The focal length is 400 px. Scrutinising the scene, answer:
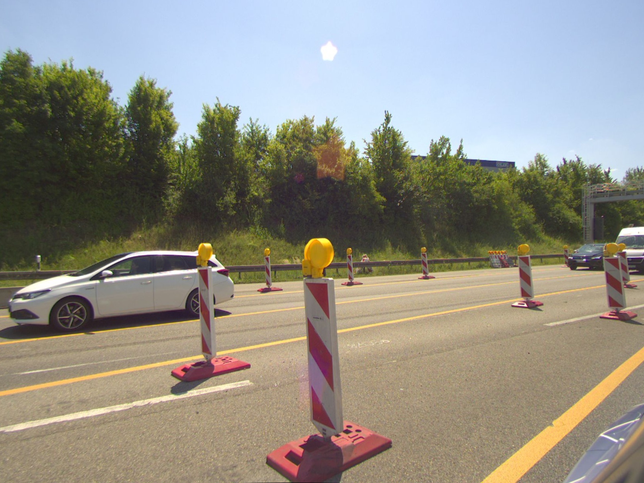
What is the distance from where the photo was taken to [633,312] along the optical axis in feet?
28.8

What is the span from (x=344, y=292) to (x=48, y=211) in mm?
16823

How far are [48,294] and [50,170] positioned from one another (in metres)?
18.6

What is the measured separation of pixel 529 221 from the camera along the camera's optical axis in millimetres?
45374

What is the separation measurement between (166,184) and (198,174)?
2.61m

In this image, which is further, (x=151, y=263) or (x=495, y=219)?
(x=495, y=219)

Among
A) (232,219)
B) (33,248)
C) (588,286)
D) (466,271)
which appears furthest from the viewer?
(232,219)

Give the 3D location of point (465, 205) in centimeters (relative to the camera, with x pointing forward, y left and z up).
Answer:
(3954, -1372, 338)

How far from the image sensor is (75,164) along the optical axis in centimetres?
2087

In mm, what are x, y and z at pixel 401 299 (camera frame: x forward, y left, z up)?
(11842, -2287, -1618)

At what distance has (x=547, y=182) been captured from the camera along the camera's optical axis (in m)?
51.3

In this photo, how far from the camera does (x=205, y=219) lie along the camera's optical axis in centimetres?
2579

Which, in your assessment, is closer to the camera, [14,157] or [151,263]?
[151,263]

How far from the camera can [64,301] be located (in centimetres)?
714

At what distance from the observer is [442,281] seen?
17.7m

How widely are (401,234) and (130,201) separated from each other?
67.8 ft

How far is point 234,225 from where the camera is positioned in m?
26.3

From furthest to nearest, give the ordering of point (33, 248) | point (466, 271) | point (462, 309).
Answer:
point (466, 271) > point (33, 248) > point (462, 309)

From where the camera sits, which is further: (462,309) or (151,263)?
(462,309)

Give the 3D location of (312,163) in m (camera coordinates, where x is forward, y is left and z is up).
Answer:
(30.05, 0.79, 5.67)

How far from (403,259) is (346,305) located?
15.4 metres

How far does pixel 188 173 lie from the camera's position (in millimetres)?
24660

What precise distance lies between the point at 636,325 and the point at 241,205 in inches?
918
